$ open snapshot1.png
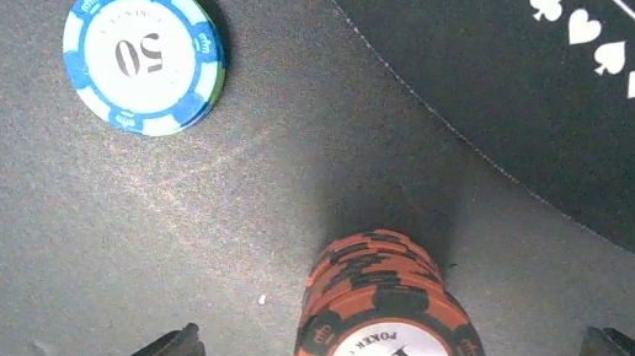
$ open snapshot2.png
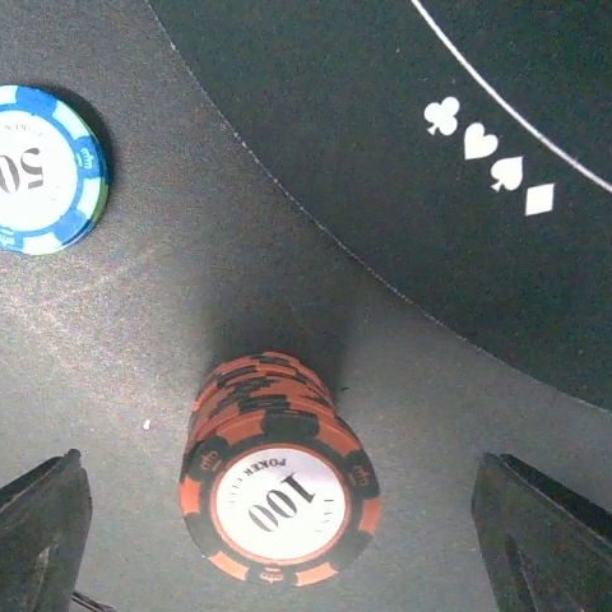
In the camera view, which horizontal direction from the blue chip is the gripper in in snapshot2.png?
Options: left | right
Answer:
right
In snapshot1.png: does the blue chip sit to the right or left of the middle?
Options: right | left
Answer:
left
